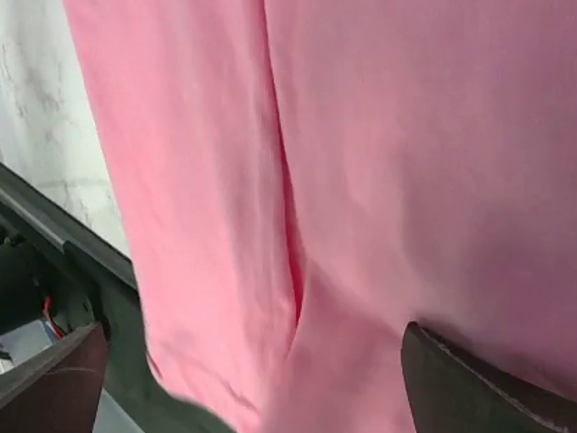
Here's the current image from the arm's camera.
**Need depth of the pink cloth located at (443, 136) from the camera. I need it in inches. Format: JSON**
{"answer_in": 4.8}

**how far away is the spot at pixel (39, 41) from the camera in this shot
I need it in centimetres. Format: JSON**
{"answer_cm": 27.6}

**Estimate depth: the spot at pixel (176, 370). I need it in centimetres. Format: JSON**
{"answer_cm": 24.2}

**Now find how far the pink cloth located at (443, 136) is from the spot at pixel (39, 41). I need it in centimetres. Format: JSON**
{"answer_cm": 23.2}

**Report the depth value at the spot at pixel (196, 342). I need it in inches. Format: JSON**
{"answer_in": 8.9}

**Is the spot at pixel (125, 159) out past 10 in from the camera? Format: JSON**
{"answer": false}

